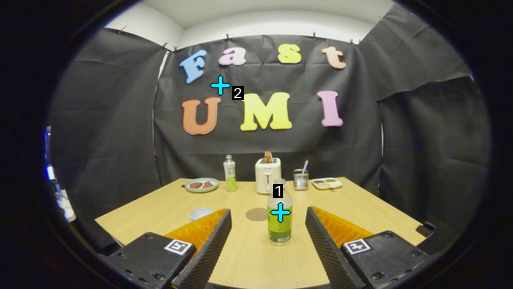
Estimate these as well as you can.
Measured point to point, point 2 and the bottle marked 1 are 105.5 cm apart.
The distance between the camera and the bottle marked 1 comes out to 29.0 cm.
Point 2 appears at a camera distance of 103.5 cm.
